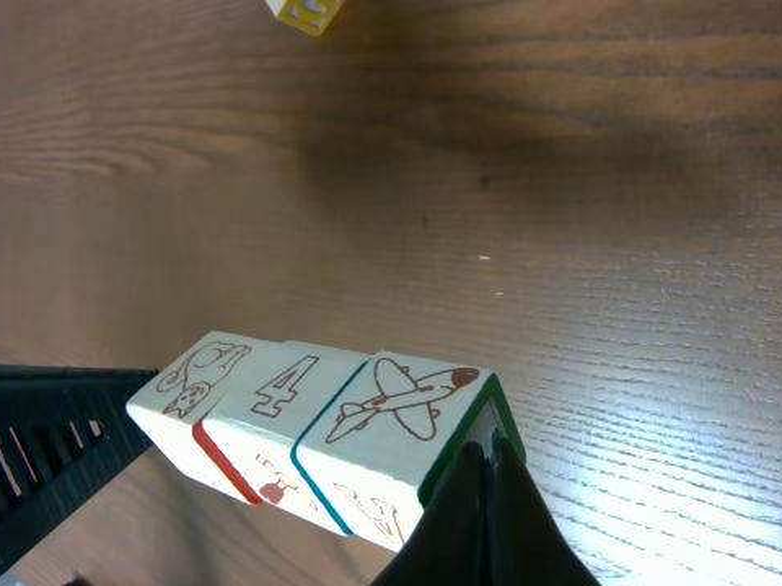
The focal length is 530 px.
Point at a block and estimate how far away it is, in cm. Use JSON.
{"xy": [417, 406], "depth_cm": 10.2}
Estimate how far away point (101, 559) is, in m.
0.476
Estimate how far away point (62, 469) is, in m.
0.129
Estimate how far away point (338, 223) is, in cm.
28.9
